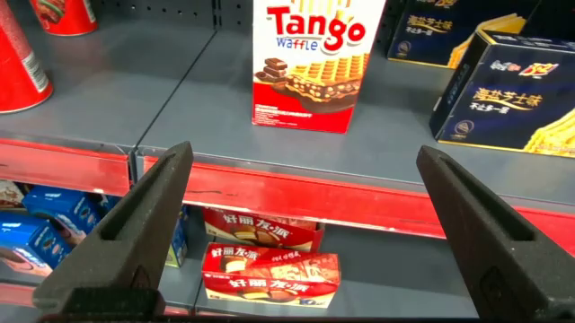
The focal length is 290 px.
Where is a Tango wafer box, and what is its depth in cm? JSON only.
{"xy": [309, 62], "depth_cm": 24.6}
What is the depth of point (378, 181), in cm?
25.9
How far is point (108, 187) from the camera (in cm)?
27.6
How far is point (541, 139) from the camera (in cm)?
29.1
